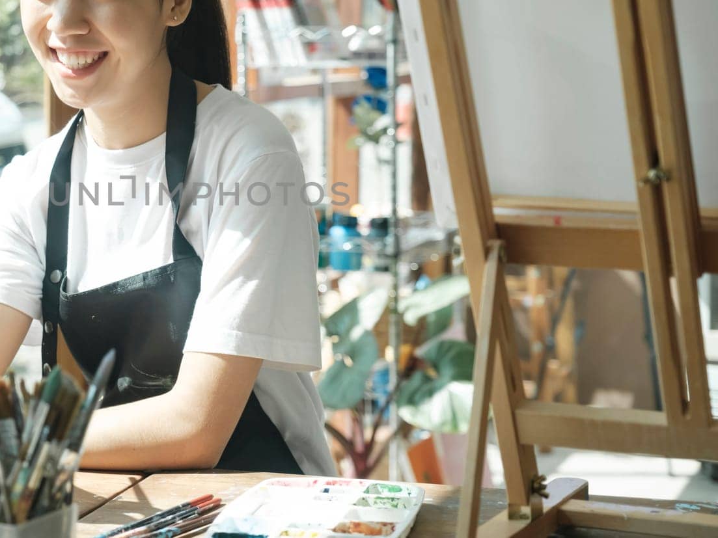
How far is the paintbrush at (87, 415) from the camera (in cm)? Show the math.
Edge pixels: (107, 352), (58, 498)
Physical span across the line of sight: about 10.7 cm
Span in the image = sqrt((107 - 58)^2 + (498 - 352)^2) = 154 px
Focal length: about 2660 px
Distance from the camera = focal length * physical span / span in the image = 2660 * 10.7 / 154 = 184.8 cm
